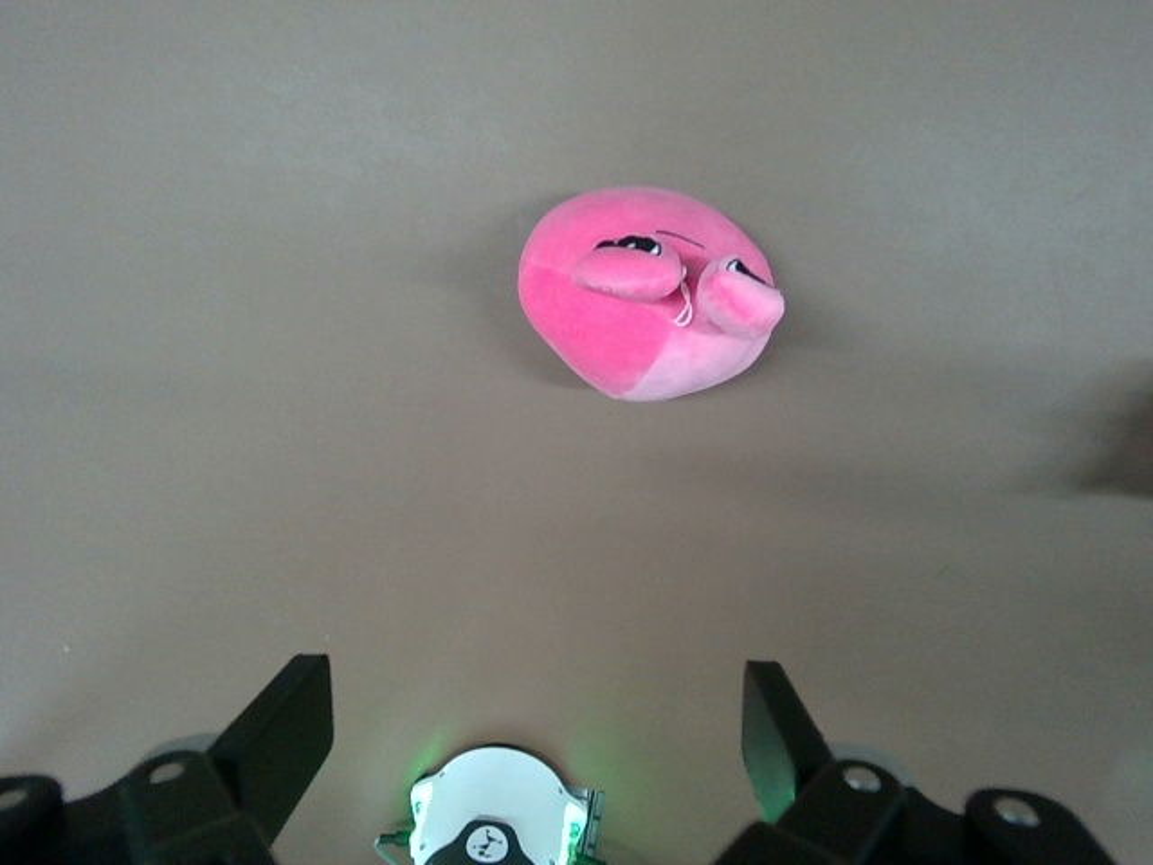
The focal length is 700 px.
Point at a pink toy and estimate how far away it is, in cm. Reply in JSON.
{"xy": [645, 289], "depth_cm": 38.7}
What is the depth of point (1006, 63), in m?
0.504
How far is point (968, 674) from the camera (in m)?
0.652
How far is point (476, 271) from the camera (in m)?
0.569
